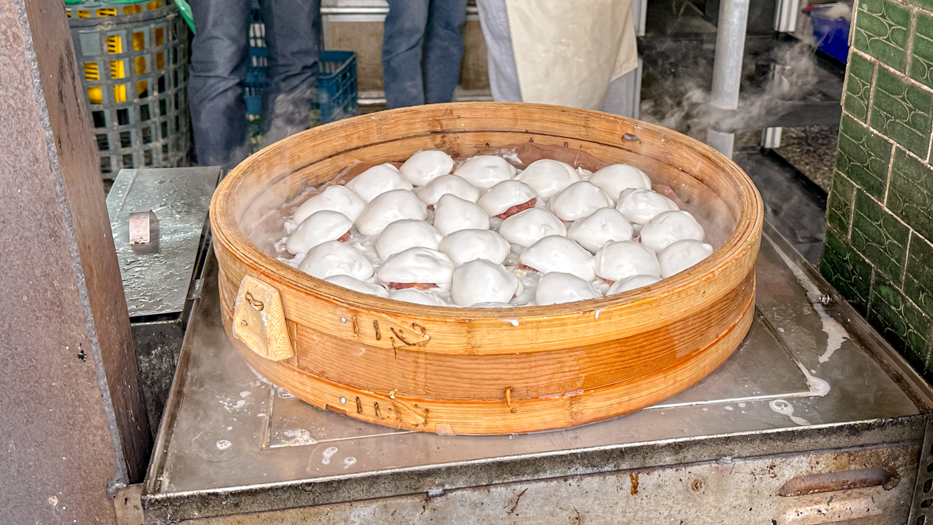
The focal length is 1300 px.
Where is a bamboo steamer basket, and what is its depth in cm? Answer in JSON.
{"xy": [481, 344], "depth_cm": 132.2}
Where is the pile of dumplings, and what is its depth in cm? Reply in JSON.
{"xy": [492, 231], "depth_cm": 155.5}
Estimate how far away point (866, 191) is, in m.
1.567
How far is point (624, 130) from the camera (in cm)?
171.7
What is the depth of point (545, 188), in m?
1.675
